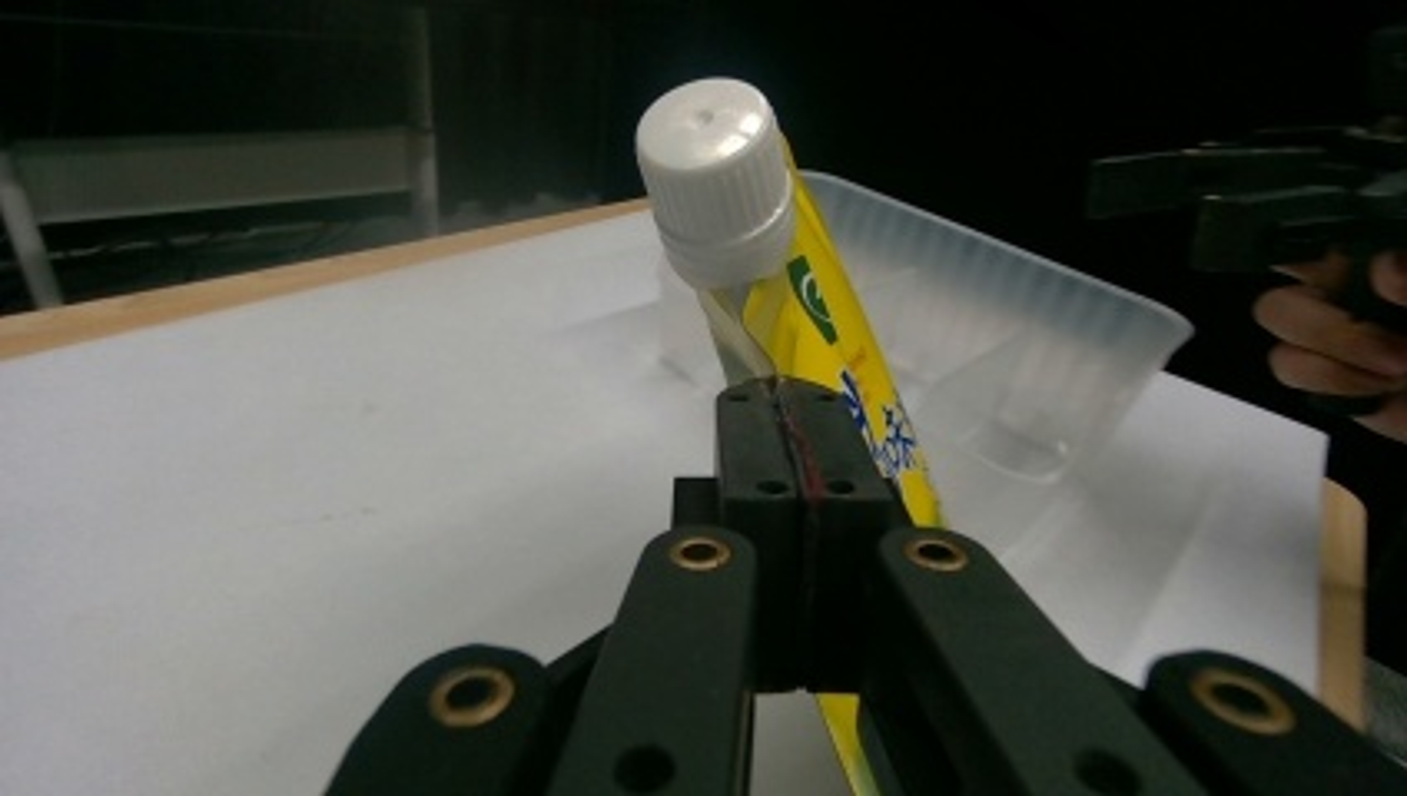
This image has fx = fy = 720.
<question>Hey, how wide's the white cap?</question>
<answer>Maybe 0.9 in.</answer>
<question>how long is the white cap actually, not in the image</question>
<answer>Around 1.3 in long.</answer>
